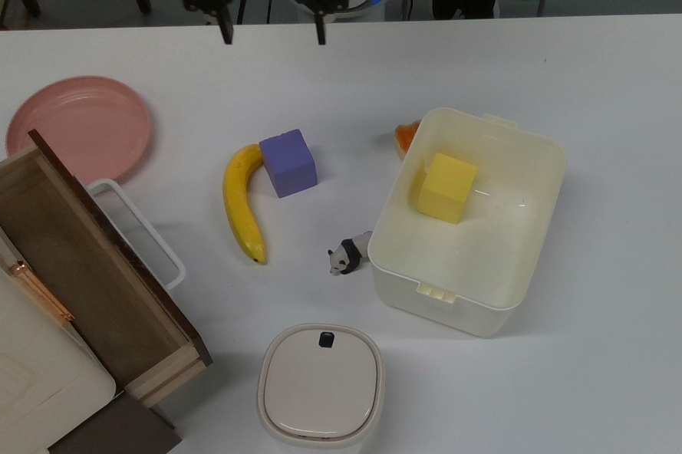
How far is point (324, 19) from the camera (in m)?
0.654
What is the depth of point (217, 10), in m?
0.639
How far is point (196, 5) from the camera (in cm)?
63.5
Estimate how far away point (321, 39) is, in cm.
67.2
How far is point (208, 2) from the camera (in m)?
0.638
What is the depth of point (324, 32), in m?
0.669
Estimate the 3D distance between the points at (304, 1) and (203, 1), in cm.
9.7
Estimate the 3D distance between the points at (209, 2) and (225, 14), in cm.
2.5
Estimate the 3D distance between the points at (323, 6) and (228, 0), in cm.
8.5
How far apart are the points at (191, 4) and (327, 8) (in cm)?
12.6
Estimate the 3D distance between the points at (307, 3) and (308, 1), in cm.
0.3
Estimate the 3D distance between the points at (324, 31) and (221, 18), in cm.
9.8
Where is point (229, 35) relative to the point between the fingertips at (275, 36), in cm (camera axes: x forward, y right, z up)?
-0.8, -4.3, -0.2
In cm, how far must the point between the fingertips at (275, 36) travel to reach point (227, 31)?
4.7
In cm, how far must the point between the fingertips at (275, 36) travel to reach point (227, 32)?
4.7
